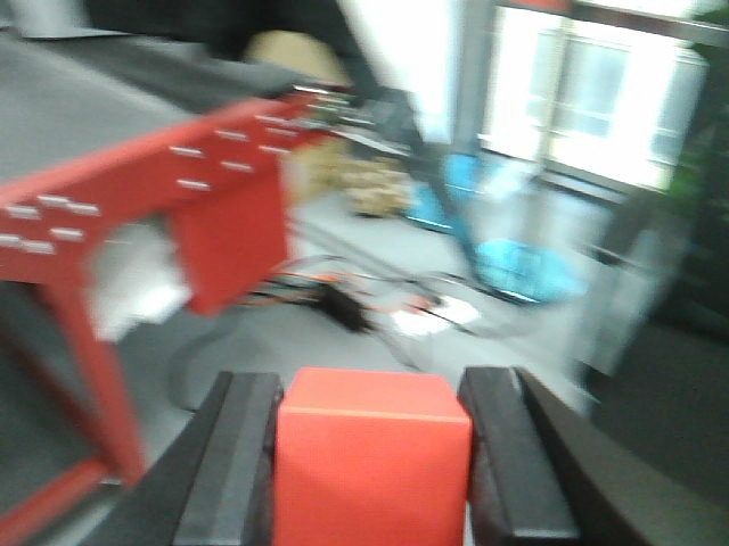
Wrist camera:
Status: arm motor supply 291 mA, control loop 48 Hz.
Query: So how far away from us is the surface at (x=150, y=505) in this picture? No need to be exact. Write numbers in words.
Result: Seventy-six millimetres
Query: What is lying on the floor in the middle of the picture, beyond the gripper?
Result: A tangle of cables
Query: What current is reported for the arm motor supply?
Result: The arm motor supply is reported at 291 mA.
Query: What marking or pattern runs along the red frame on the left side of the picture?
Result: It has rows of short, pale, slot-like marks along it.
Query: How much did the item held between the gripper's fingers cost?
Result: Can't tell from the photo
